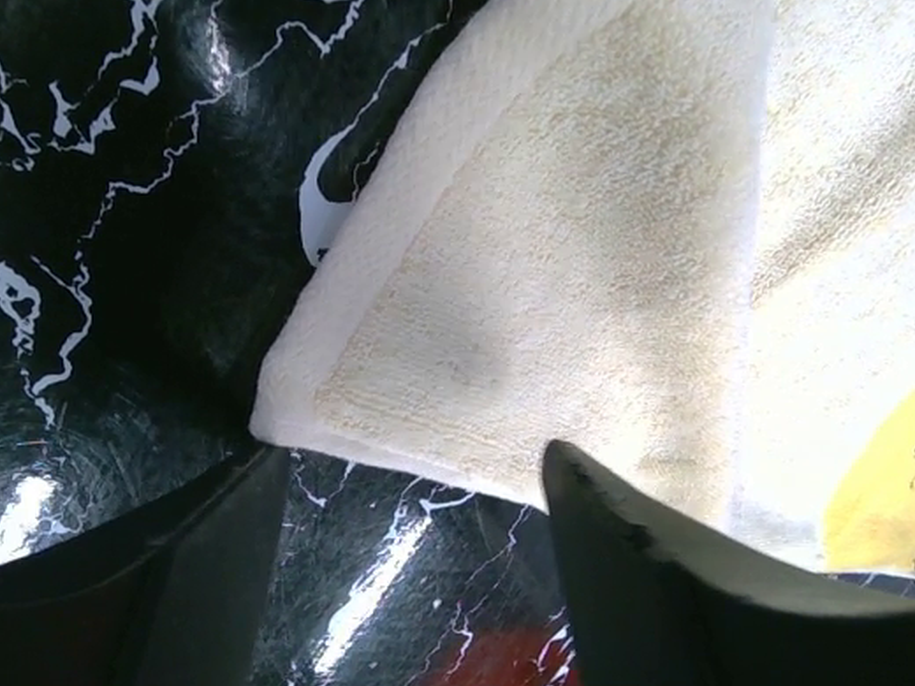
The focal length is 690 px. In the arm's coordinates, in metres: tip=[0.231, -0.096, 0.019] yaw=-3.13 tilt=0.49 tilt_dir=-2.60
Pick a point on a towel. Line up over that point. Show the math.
Towel: at (655, 233)
Going straight down, the gripper lands at: (390, 426)
Error right in the image ≈ 0.064 m
Error up in the image ≈ 0.037 m
Image right, in the arm's axes = (cos(yaw), sin(yaw)) = (cos(-3.13), sin(-3.13)) = (-1.000, -0.012)
Image up, in the arm's axes = (-sin(yaw), cos(yaw)) = (0.012, -1.000)
Move = error right * image right + error up * image up = 0.064 * (-1.000, -0.012) + 0.037 * (0.012, -1.000) = (-0.064, -0.038) m
Goal = tip + move = (0.231, -0.096) + (-0.064, -0.038) = (0.167, -0.134) m
Length of the move = sqrt((-0.064)^2 + (-0.038)^2) = 0.074 m
Lined up before the move (within 0.02 m)? 0.074 >= 0.02, so no
